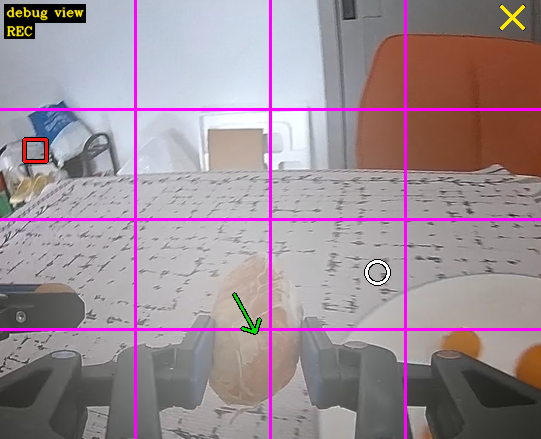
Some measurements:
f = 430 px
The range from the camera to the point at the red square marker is 1.848 meters.
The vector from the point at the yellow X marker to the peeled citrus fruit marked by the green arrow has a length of 1.737 meters.
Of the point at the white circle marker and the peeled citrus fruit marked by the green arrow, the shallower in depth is the peeled citrus fruit marked by the green arrow.
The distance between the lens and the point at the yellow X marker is 1.342 meters.
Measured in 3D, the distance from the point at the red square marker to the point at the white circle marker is 1.978 meters.
